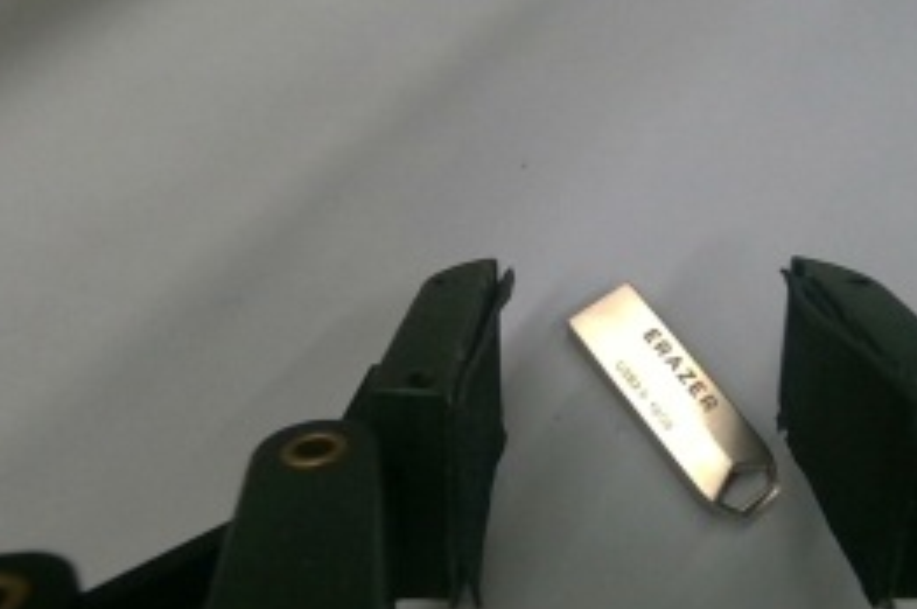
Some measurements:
the small silver metal USB stick grip opening:
0.5in
camera-to-small silver metal USB stick distance:
4.4in
the small silver metal USB stick length estimate:
1.5in
